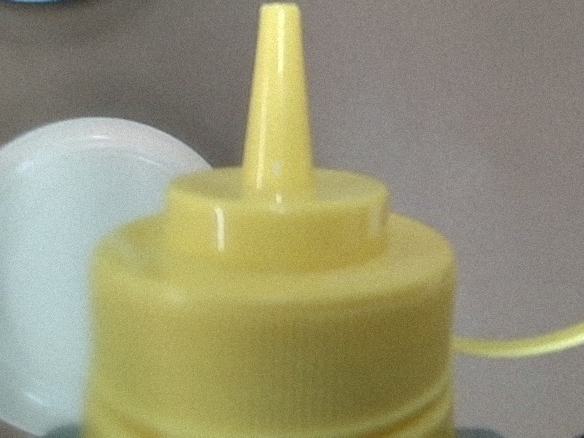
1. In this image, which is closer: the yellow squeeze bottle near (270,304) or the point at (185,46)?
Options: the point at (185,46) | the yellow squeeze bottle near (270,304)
the yellow squeeze bottle near (270,304)
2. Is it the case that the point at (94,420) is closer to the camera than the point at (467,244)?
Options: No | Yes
Yes
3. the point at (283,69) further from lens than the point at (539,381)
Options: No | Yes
No
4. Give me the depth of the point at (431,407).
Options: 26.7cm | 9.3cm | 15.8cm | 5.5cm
9.3cm
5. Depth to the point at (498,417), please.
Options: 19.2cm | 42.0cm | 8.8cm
42.0cm
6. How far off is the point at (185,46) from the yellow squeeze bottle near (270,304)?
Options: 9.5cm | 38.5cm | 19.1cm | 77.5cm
38.5cm
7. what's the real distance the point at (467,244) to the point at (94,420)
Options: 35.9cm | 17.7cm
35.9cm
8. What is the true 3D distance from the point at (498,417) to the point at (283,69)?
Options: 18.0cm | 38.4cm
38.4cm
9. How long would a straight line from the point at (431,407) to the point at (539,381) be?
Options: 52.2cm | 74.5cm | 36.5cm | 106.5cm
36.5cm
